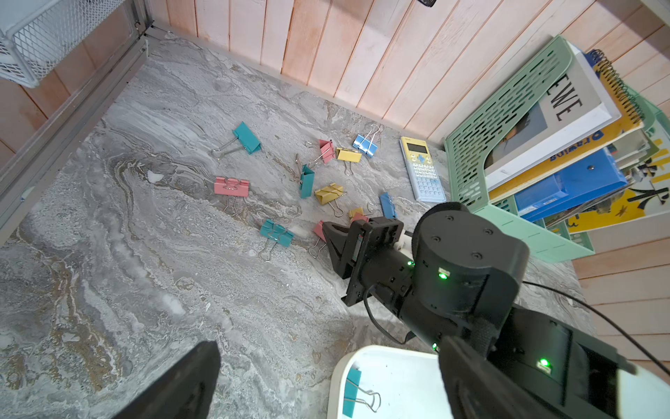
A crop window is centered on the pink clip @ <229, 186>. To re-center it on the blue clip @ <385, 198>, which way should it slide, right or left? Right
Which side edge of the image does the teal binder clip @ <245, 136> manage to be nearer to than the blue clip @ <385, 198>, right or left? Left
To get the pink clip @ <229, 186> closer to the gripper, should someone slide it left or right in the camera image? Right
